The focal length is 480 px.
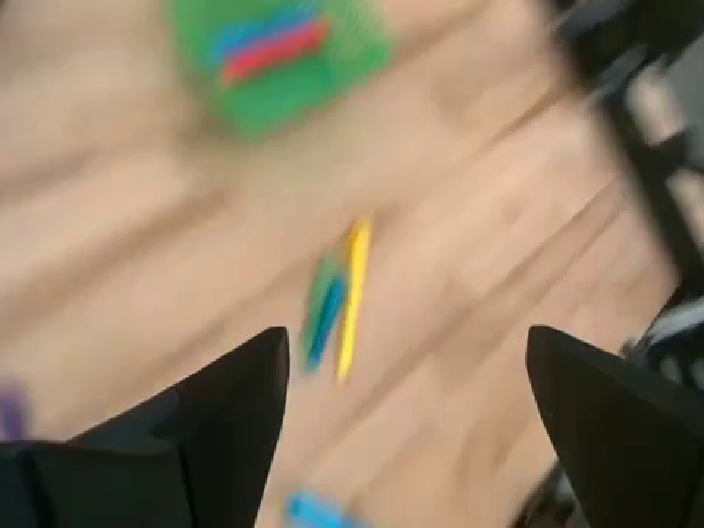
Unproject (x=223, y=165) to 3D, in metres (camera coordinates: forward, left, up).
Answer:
(0.384, 0.102, 0.079)

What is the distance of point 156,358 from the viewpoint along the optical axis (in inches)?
13.35

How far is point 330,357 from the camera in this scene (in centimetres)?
40.3

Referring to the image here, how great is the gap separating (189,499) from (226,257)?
325 millimetres

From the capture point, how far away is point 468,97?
1.742 feet

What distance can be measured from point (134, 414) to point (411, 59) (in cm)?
50.0

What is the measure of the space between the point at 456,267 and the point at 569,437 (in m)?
0.405

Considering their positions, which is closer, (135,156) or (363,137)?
(135,156)

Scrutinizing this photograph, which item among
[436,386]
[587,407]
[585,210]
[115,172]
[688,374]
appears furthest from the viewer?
[688,374]

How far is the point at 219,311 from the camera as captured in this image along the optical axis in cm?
36.5

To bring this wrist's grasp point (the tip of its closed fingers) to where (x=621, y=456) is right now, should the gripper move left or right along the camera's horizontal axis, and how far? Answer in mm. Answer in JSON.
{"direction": "right", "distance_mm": 28}

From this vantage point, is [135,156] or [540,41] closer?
[135,156]

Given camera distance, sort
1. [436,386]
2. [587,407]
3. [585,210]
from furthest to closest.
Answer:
[585,210], [436,386], [587,407]

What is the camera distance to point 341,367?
1.317ft

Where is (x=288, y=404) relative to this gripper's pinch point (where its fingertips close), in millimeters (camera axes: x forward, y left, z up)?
(271, 65, -92)

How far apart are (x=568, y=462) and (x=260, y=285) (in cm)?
31.7

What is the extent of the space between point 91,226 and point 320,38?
0.249 metres

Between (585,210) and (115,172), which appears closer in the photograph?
(115,172)

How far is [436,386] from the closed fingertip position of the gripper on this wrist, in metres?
0.363

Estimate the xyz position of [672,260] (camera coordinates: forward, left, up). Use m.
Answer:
(0.690, -0.481, 0.006)

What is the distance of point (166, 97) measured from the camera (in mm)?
370

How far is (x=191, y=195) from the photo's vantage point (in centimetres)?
36.8

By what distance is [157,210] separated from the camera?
0.355m

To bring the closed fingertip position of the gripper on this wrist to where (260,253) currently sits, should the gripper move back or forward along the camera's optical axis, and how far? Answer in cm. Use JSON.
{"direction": "forward", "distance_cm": 27.9}

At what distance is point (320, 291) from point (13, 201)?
223 mm

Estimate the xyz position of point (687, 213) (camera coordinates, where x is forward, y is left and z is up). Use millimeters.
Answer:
(701, -512, 77)

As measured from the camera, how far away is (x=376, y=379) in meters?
0.422
